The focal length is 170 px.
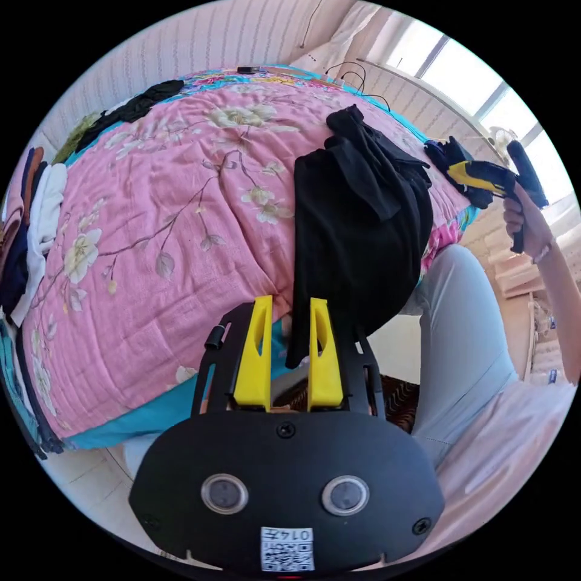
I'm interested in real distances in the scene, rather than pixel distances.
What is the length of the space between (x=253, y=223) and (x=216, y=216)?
0.152 ft

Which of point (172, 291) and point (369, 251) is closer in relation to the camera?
point (172, 291)

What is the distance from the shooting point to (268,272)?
0.177 meters

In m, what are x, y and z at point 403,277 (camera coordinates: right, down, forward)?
(0.155, -0.027, 0.206)

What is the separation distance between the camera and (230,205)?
0.606 feet

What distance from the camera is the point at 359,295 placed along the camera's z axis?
0.648ft

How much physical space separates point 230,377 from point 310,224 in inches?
7.01

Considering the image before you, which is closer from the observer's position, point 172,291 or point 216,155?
point 172,291

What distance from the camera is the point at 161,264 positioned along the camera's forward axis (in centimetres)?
15.4

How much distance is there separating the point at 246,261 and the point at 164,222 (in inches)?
4.92

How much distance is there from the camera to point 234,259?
0.557ft

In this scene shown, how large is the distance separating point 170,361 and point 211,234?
146 mm

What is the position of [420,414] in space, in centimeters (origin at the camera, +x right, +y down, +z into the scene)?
(22.2, 20.5, 20.1)

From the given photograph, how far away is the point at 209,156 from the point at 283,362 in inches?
12.76

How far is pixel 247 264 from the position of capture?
0.172 meters

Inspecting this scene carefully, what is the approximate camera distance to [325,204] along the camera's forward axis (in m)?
0.200

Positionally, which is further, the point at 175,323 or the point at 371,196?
the point at 371,196

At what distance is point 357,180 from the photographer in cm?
20.2

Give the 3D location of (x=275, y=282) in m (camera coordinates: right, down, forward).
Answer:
(-0.018, -0.015, 0.178)

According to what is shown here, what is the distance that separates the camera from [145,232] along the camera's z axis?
0.157m

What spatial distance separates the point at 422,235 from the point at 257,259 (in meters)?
0.289
